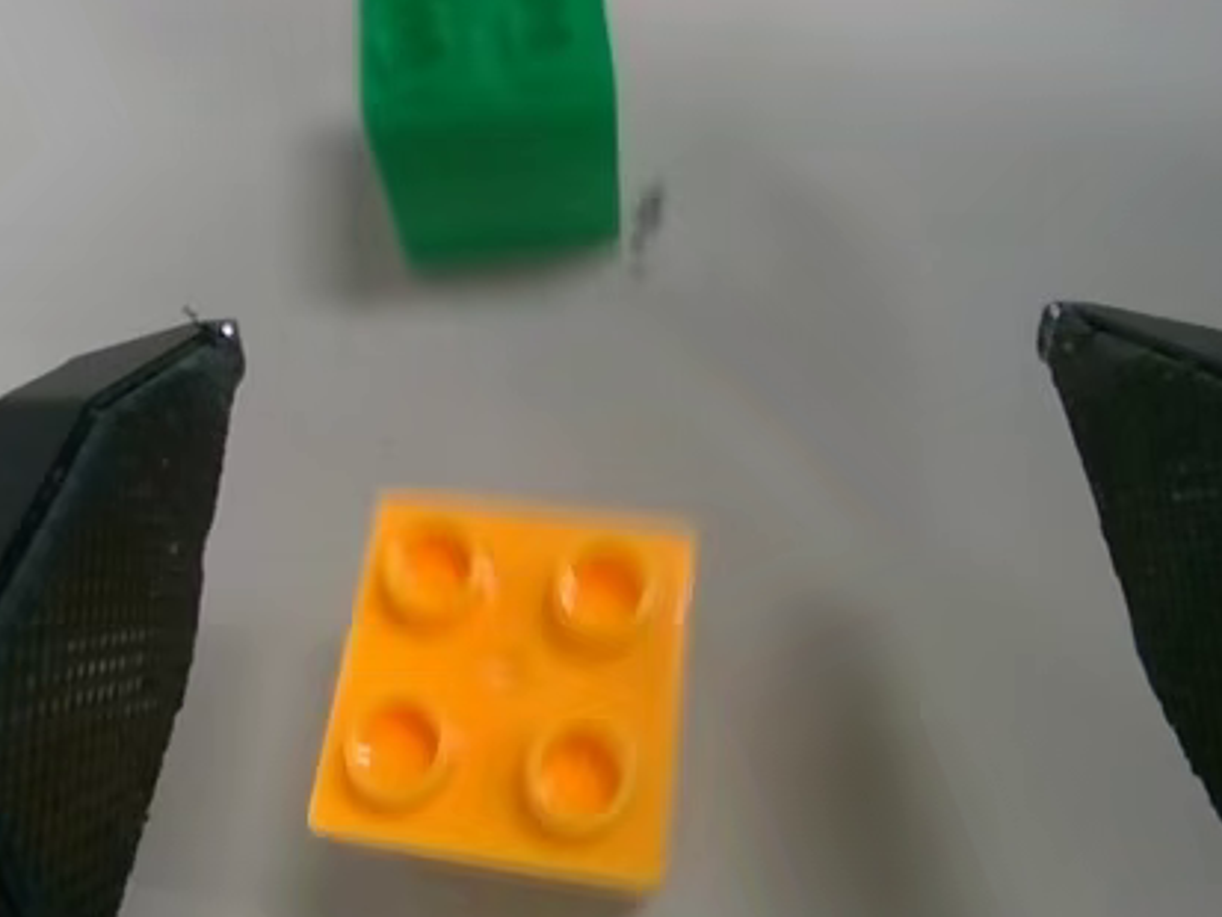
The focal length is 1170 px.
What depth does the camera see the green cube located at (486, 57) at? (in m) ~0.137 m
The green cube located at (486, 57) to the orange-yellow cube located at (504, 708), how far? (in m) ~0.073 m
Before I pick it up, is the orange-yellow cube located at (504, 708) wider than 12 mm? Yes
